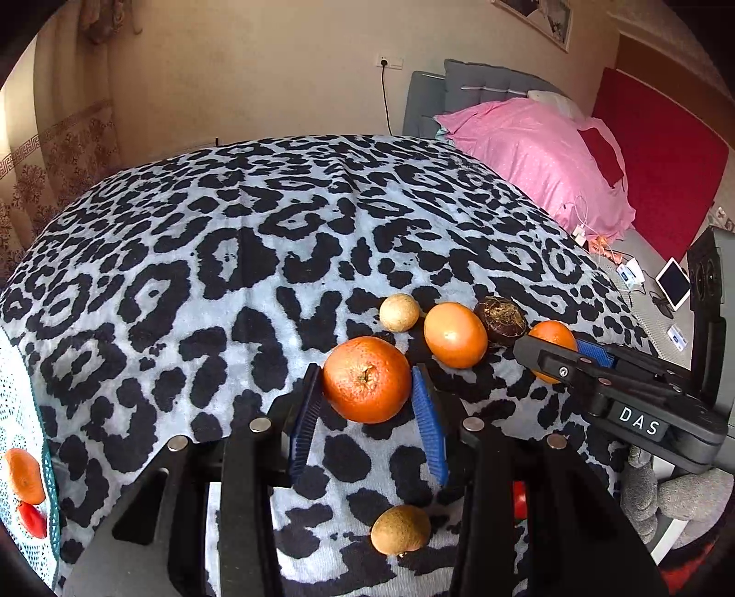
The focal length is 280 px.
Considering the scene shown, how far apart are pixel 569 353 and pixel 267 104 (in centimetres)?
160.4

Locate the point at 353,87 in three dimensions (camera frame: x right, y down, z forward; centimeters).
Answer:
(-6.5, -119.3, 124.7)

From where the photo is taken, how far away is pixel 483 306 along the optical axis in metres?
0.19

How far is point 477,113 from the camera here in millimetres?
1257

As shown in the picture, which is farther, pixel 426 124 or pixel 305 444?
pixel 426 124

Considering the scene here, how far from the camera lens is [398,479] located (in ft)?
0.42

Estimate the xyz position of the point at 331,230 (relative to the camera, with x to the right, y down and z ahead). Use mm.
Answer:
(-29, -62, 241)

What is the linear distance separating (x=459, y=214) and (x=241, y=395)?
276 mm

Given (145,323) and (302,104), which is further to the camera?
(302,104)

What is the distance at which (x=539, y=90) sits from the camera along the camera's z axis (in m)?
1.35

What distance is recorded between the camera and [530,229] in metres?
0.31

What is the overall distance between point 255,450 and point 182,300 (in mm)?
156

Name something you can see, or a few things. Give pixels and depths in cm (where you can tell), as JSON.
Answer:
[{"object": "pale blue lacy tray", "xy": [19, 413]}, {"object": "bumpy orange", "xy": [366, 379], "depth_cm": 11.2}, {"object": "pink pillow", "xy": [538, 156], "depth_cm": 89.9}]

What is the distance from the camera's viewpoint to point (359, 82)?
4.067ft

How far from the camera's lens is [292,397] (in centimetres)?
9.4

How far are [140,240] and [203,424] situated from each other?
193 millimetres

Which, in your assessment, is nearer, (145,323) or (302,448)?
(302,448)

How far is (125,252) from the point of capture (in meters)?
0.19
